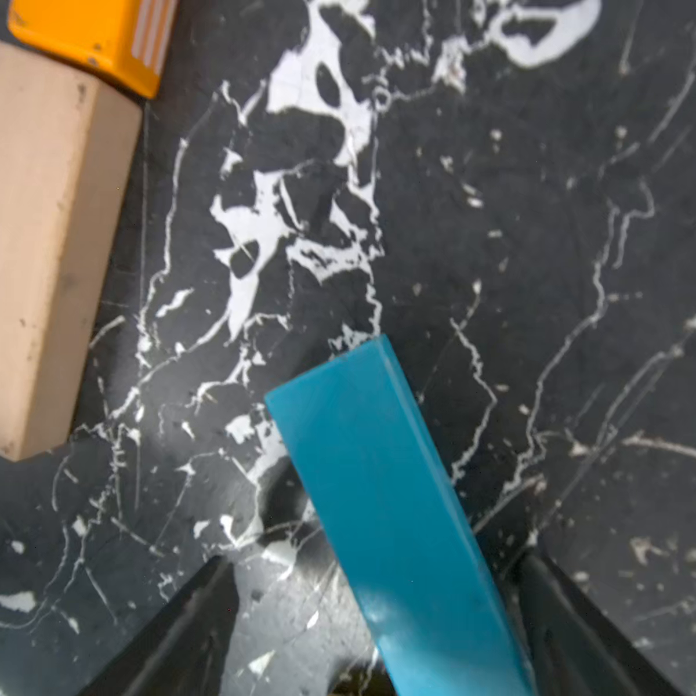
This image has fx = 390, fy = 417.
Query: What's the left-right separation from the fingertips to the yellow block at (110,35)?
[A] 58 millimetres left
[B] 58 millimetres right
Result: A
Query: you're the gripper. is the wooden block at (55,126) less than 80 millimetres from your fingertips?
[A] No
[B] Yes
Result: A
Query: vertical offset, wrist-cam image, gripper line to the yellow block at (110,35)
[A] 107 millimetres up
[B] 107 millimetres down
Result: A
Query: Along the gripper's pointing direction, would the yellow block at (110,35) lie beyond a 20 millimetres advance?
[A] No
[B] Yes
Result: B
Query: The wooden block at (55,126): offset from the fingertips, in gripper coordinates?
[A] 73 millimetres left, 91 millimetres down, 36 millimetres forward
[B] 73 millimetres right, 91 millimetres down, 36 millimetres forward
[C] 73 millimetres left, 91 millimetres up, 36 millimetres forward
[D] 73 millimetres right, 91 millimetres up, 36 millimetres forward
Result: C
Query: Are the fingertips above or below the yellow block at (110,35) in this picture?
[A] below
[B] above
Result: A
